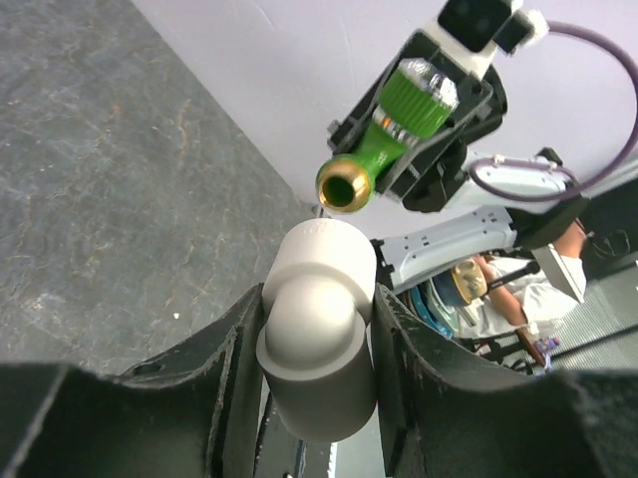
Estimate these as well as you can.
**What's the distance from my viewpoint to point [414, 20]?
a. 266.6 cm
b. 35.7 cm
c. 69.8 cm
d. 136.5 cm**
c

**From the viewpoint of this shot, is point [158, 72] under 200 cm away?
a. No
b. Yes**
b

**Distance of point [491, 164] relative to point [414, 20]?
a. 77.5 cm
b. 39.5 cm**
b

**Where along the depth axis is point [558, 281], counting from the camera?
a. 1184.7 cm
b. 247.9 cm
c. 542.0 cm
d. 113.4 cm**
d

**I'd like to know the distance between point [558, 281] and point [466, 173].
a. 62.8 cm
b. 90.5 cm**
b

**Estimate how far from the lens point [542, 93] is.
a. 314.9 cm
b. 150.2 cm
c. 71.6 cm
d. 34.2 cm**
c

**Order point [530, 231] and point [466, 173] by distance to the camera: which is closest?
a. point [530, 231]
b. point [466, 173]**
b

